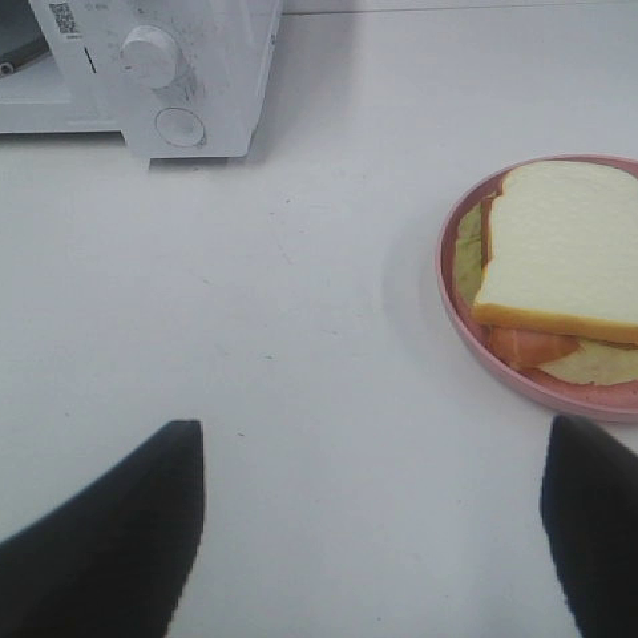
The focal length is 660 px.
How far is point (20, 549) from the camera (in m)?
0.076
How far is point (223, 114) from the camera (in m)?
0.492
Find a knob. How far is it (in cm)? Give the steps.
Position in the image: (150, 53)
Opposite edges: (130, 77), (171, 36)
Span in the image = √((171 - 130)² + (77 - 36)²) = 58 px
Physical span ≈ 3.9 cm
Distance from the camera = focal length × physical span / span in the image = 660 × 3.9 / 58 = 44.4 cm
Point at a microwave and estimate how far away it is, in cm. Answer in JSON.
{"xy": [168, 73], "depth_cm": 44.7}
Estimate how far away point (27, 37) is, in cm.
54.9
